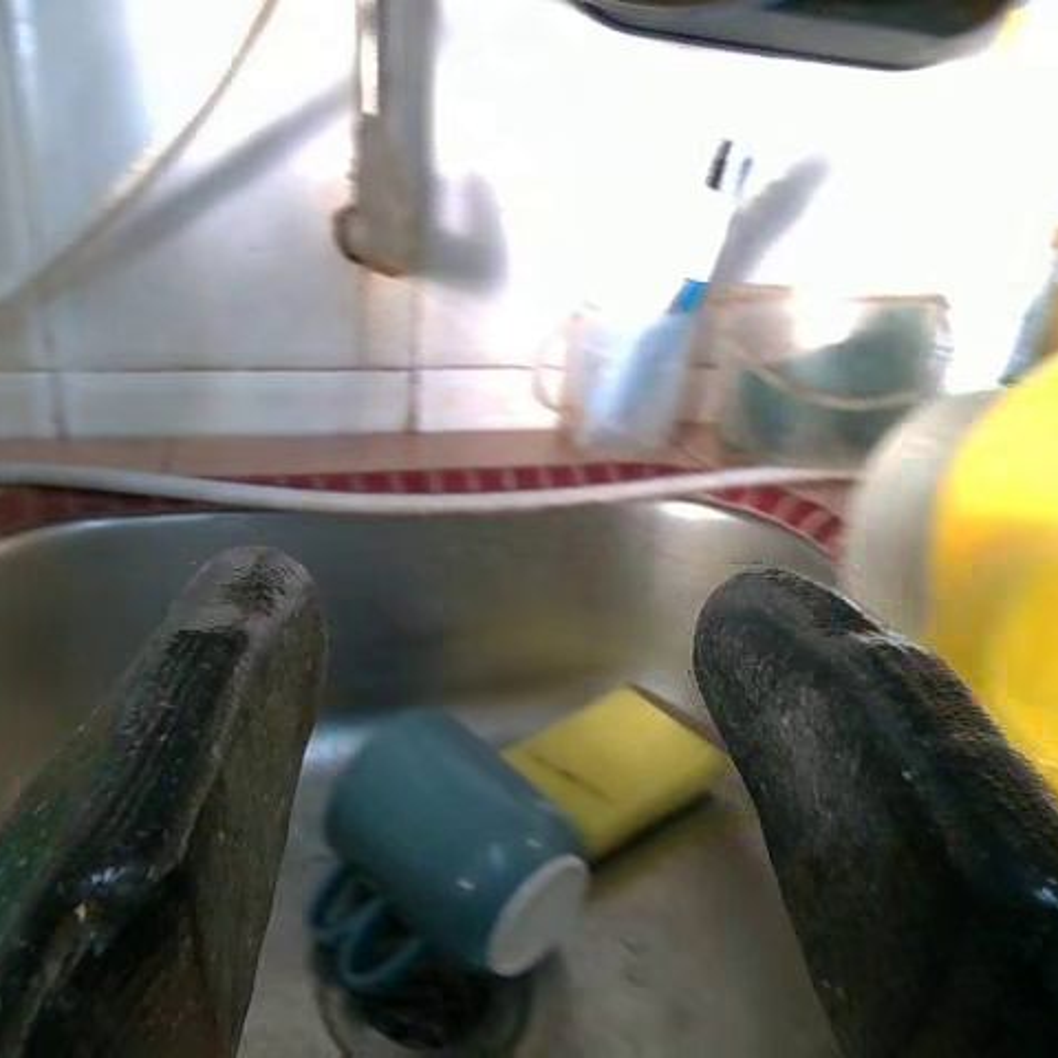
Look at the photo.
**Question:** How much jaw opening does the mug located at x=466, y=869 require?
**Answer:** about 10.7cm

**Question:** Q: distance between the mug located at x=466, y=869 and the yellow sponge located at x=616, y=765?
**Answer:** about 12.5cm

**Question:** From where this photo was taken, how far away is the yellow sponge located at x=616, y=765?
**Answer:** about 44.3cm

